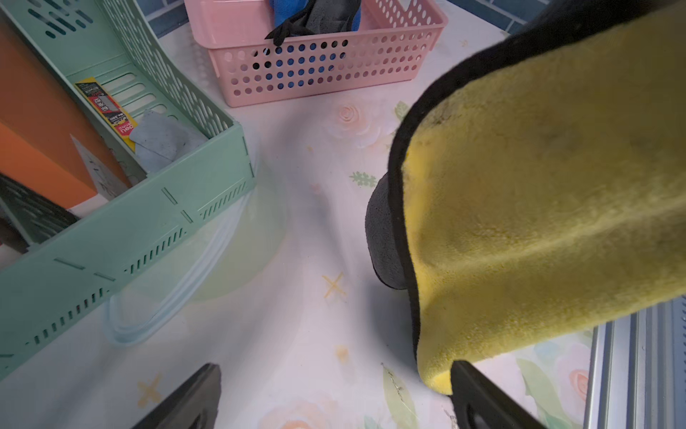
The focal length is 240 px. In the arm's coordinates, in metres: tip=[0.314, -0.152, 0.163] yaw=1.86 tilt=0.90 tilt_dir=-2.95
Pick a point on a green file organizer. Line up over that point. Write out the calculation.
Green file organizer: pixel (91, 38)
Where the gripper would land: (317, 349)
Gap right in the image ≈ -0.282 m
Gap up in the image ≈ 0.315 m
Image right, in the arm's axes = (cos(yaw), sin(yaw)) = (cos(1.86), sin(1.86)) = (-0.285, 0.958)
Image up, in the arm's axes = (-sin(yaw), cos(yaw)) = (-0.958, -0.285)
Move = gap right * image right + gap up * image up = -0.282 * (-0.285, 0.958) + 0.315 * (-0.958, -0.285) = (-0.221, -0.360) m
Goal = tip + move = (0.314, -0.152) + (-0.221, -0.360) = (0.093, -0.512) m
Distance to move = sqrt((-0.221)^2 + (-0.360)^2) = 0.422 m
Lined up already (within 0.02 m)? 0.422 >= 0.02, so no
